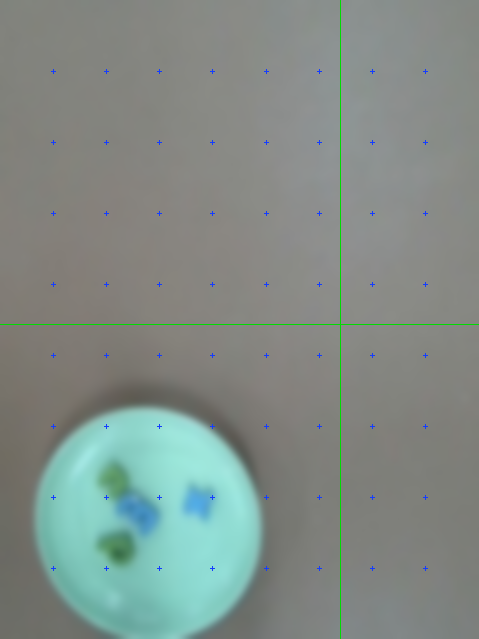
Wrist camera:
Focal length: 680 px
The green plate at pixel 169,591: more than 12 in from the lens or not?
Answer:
Yes.
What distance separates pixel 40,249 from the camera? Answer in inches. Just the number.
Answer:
24.5
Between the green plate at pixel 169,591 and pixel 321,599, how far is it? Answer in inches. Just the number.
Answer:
5.2
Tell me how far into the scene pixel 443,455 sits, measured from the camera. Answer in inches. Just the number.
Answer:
22.7
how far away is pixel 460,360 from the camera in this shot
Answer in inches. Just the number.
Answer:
22.8
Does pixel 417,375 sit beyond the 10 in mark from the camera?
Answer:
Yes.
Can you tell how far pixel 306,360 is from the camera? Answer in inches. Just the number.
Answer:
23.3
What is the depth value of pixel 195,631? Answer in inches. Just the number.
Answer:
22.1
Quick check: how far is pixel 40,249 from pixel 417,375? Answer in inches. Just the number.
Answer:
14.1
